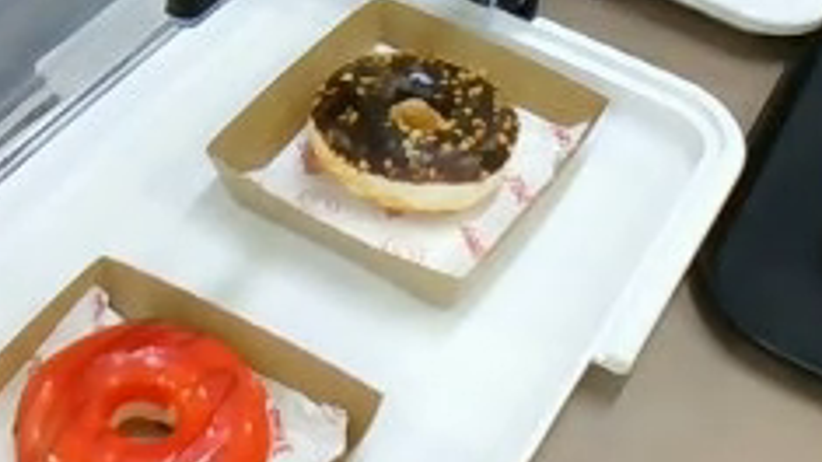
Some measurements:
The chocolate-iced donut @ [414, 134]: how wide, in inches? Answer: About 3 in
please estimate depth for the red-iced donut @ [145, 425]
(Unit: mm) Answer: About 445 mm
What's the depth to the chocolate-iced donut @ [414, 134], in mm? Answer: About 559 mm
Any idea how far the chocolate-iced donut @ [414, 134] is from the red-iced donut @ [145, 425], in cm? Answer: About 19 cm
